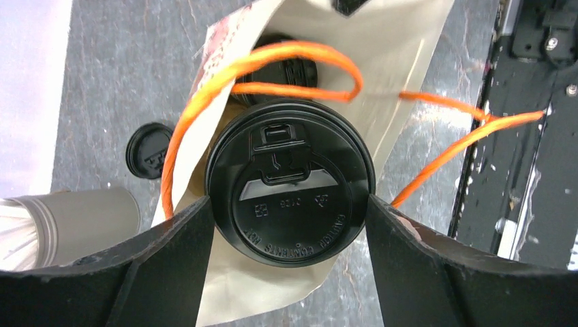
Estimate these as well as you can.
Question: Could you check if the surface at (231, 234) is closer to the camera than 28 cm? (yes/no)
Answer: Yes.

Question: is the camera less than 100 cm away from the surface at (52, 114)
(yes/no)
Answer: Yes.

Question: Please give distance of the surface at (176, 79) from the surface at (275, 116). (in centimetres) Round it. Digits only.
Answer: 41

Question: Looking at this photo, what's the depth of the surface at (20, 224) in centimetres? Round it. Digits only.
Answer: 36

Question: what depth is the surface at (438, 228) at
(in centimetres) Round it. Digits only.
Answer: 36

